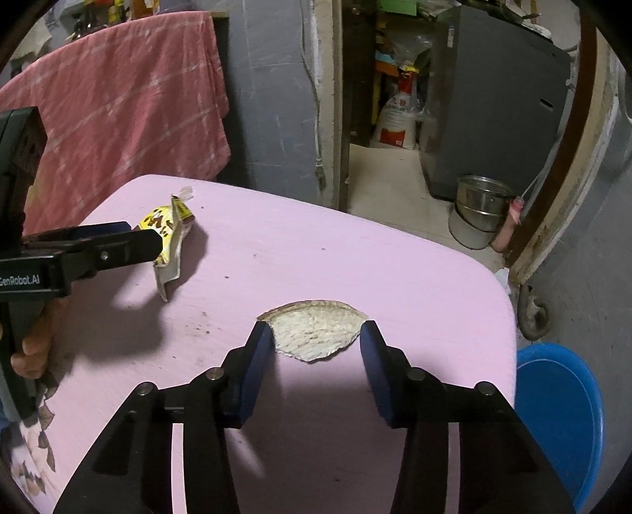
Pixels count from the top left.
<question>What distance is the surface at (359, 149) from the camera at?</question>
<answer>about 128.9 cm</answer>
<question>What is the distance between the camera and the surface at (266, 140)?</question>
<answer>about 60.7 cm</answer>
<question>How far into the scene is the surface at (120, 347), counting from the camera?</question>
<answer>about 11.4 cm</answer>
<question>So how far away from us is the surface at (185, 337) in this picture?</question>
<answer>about 12.2 cm</answer>
